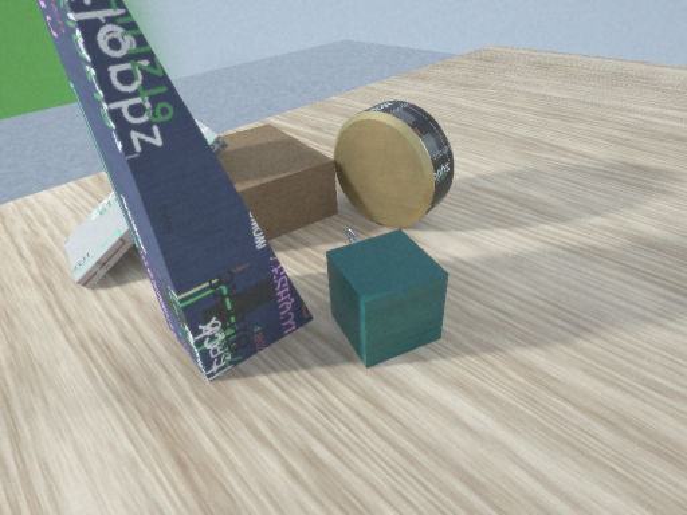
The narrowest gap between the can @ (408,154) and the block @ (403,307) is 5.3 cm.
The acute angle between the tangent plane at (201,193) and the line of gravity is 0°.
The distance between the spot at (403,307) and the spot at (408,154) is 11.3 cm.
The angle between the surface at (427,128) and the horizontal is 40°.
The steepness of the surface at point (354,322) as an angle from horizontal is 90°.
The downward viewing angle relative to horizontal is 36°.
